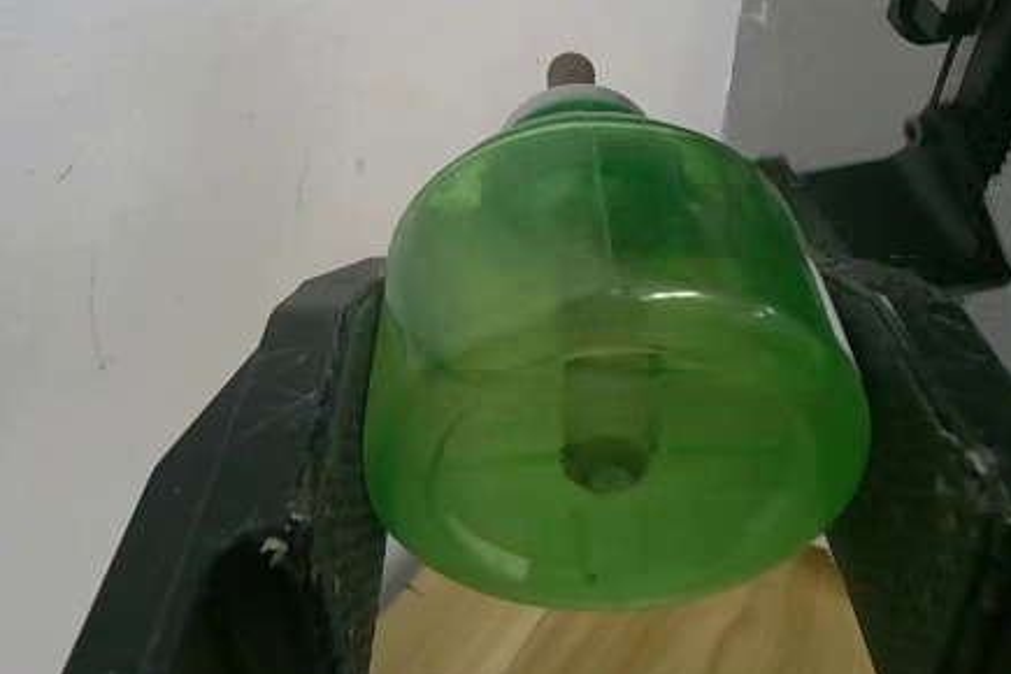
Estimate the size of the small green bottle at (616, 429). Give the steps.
Real span: about 4.5 cm
Edges: (590, 607), (661, 124)
Span in the image = sqrt((661 - 590)^2 + (607 - 124)^2) = 488 px
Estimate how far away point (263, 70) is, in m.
0.25
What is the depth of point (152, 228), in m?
0.23
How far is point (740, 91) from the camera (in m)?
0.68
